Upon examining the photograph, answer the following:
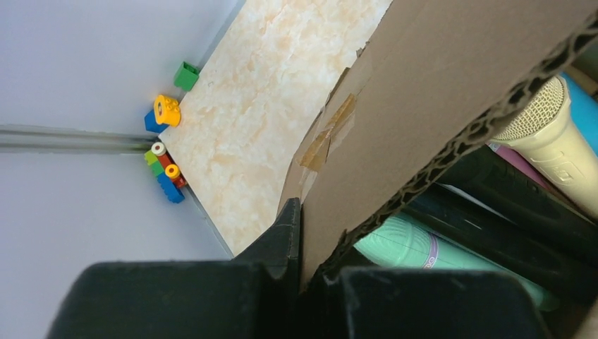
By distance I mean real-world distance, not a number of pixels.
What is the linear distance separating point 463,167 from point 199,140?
504 millimetres

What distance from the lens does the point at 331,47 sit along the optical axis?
453 millimetres

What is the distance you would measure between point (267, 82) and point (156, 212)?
0.332m

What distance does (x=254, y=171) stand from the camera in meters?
0.530

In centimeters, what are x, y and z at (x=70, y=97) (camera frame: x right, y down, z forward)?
(-38.8, -12.0, 49.9)

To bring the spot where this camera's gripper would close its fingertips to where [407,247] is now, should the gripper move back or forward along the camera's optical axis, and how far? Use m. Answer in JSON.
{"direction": "forward", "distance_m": 0.077}

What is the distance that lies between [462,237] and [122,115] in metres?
0.617

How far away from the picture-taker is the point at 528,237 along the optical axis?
0.239m

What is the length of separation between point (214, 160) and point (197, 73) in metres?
0.175

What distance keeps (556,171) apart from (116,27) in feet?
1.871

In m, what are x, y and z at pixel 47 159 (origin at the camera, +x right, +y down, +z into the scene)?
(-0.431, -0.016, 0.506)

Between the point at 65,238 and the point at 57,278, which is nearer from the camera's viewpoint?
the point at 57,278

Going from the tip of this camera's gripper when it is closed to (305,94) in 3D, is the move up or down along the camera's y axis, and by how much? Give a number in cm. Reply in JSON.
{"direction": "up", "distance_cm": 13.6}

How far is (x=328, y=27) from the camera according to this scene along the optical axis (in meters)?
0.454

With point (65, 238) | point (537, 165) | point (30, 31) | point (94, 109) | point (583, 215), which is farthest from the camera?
point (94, 109)

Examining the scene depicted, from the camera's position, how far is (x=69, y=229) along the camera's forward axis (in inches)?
17.93

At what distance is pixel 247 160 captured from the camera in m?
0.537

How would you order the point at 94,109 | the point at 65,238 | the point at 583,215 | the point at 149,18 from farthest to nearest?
1. the point at 94,109
2. the point at 149,18
3. the point at 65,238
4. the point at 583,215

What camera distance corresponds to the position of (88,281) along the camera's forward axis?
33mm

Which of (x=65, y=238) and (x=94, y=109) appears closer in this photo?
(x=65, y=238)

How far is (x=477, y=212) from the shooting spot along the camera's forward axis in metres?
0.227

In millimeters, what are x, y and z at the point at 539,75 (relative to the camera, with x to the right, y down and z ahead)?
(38, -15, 48)

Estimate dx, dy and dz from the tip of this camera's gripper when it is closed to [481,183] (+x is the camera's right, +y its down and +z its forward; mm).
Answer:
(122, -10, 59)

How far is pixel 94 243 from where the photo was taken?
1.530 ft

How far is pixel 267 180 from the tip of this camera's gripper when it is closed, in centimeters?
37.3

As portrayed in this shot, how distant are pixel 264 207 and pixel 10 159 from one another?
39.7 cm

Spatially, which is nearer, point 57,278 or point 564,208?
point 564,208
